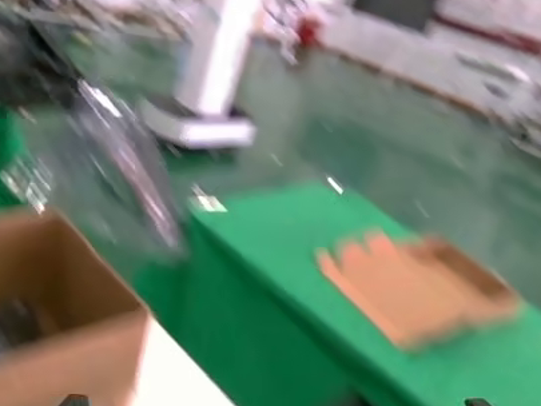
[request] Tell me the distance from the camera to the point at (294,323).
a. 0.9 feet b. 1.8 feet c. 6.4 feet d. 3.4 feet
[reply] d.
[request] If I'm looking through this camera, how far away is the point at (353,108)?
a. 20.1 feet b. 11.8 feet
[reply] a.
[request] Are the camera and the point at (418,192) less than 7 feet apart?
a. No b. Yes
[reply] a.
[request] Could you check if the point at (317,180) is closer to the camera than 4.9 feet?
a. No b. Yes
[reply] a.
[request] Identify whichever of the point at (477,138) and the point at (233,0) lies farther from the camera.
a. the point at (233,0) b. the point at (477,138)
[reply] b.
